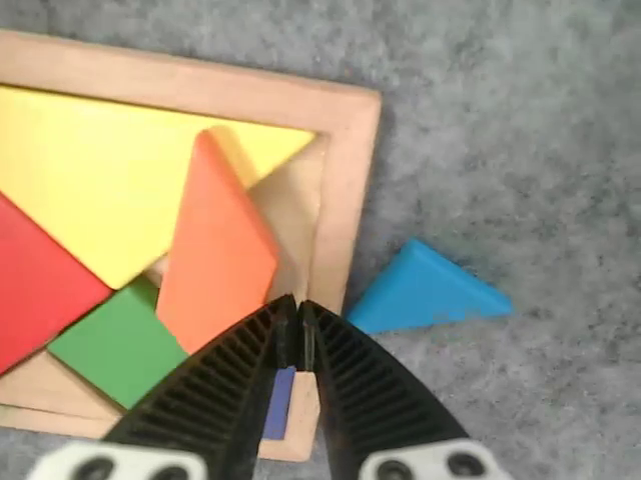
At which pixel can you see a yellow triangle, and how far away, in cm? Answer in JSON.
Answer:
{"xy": [99, 170], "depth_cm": 11.6}

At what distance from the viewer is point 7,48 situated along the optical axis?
10.4 centimetres

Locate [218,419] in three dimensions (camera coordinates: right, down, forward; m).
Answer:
(-0.021, 0.034, 0.087)

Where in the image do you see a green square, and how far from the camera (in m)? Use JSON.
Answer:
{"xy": [120, 344], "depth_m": 0.138}

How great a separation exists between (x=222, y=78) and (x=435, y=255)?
0.229 ft

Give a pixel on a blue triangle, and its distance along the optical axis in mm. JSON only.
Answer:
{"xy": [425, 290], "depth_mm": 124}

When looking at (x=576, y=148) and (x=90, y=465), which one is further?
(x=576, y=148)

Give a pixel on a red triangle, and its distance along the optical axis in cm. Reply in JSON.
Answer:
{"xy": [34, 279], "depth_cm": 13.0}

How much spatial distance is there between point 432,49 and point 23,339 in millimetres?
144

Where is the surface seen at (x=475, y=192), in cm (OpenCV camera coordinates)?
(3.9, -1.3, 12.1)

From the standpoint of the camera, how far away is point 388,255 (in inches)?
5.11

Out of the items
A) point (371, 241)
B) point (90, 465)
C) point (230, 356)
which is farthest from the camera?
point (371, 241)

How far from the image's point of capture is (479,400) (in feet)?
0.495

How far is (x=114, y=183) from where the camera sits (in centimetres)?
11.7

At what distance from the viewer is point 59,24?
0.110 metres

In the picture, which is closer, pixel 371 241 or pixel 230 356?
pixel 230 356

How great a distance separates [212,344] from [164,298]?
3.2 cm

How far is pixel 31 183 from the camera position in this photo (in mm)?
118

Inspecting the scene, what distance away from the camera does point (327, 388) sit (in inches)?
3.77

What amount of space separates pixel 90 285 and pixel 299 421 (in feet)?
0.259

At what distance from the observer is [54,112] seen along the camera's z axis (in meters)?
0.109
